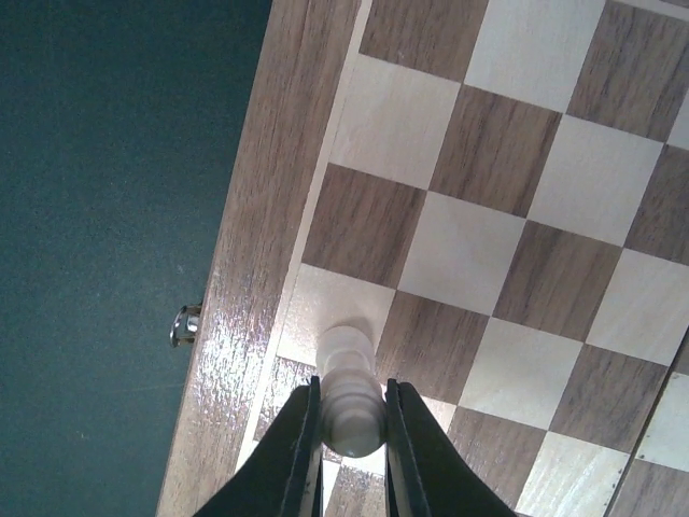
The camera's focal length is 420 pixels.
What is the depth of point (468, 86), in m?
0.116
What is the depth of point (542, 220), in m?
0.122
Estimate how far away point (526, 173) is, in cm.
12.0
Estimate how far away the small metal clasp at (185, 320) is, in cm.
14.0
